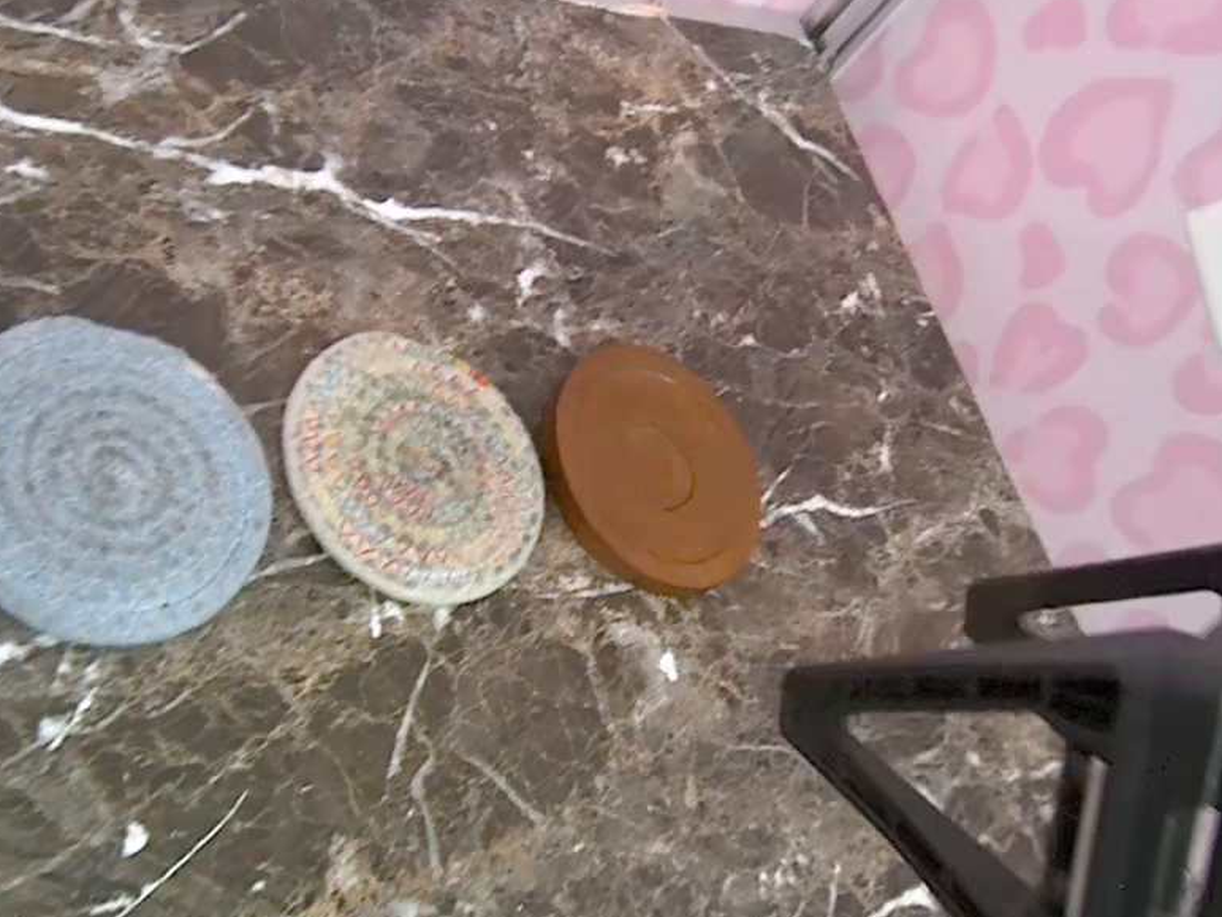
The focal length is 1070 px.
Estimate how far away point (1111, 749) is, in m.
0.17
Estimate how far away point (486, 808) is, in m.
0.37
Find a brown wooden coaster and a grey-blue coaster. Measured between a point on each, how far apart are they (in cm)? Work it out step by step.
Brown wooden coaster: at (646, 445), depth ≈ 46.5 cm
Grey-blue coaster: at (97, 485), depth ≈ 34.1 cm
Offset in the image plane ≈ 19.3 cm
Depth offset = 46.5 − 34.1 = 12.4 cm
Total distance = √(offset in the image plane² + depth offset²) = √(19.3² + 12.4²) = 22.9 cm
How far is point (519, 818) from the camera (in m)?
0.38
